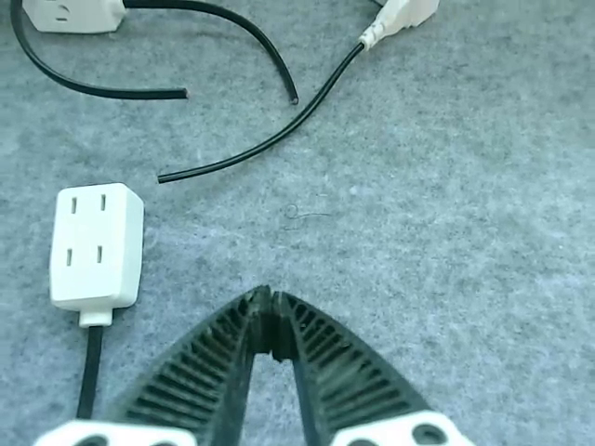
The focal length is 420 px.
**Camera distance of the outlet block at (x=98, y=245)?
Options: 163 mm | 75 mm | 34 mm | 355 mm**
163 mm

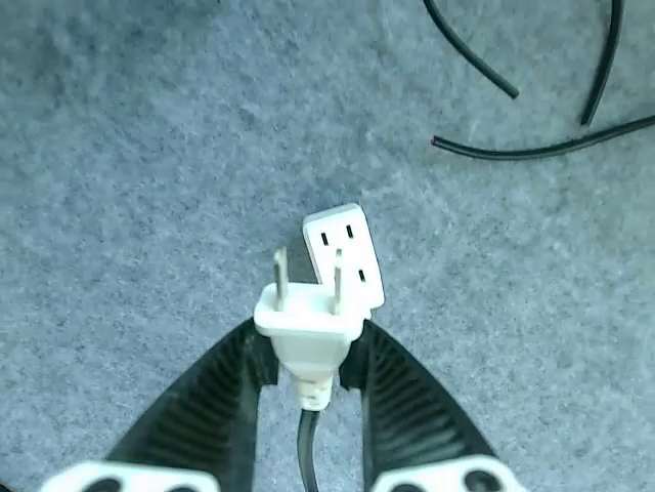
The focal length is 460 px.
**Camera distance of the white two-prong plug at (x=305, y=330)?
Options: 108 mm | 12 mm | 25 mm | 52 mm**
108 mm

